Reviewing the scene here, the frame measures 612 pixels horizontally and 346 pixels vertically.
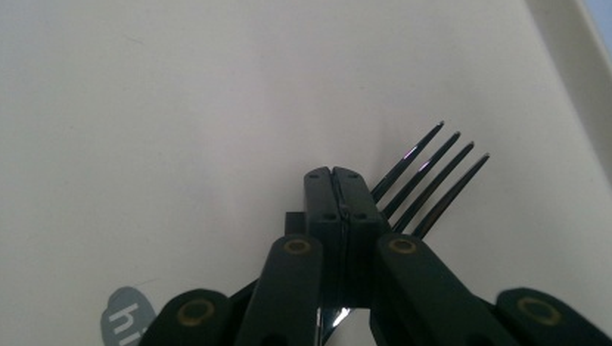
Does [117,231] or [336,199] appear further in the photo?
[117,231]

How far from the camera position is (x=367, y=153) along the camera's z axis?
0.12 m

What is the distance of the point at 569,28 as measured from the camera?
0.376ft

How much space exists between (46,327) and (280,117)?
0.11m

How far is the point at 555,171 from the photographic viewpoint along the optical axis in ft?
0.38

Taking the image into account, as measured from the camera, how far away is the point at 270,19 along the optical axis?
0.401 feet

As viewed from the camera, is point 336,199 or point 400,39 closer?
point 336,199

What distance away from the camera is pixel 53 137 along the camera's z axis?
0.373 ft

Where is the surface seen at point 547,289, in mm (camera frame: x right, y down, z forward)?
(84, 40, 111)

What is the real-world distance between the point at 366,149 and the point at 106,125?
94mm

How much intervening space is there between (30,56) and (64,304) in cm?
9.1

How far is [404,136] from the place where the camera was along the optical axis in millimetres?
117

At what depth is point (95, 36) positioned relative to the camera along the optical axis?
119 mm

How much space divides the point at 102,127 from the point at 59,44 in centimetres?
3.7

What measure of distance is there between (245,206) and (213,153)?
0.074 ft

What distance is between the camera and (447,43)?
4.81 inches

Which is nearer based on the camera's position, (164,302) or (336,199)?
(336,199)

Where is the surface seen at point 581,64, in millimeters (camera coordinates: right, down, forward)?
(98, -39, 114)

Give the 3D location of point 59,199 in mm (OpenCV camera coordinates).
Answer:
(-87, 9, 111)

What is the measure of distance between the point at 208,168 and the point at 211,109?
22mm

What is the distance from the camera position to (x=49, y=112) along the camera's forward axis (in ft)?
0.38
